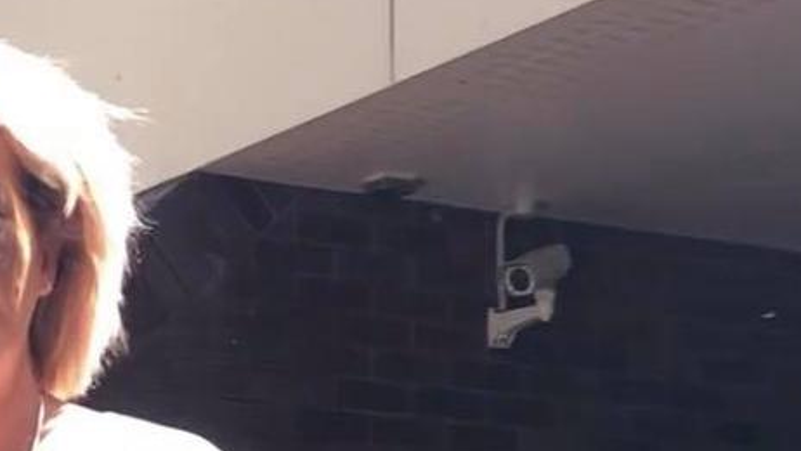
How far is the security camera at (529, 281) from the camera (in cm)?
656.2
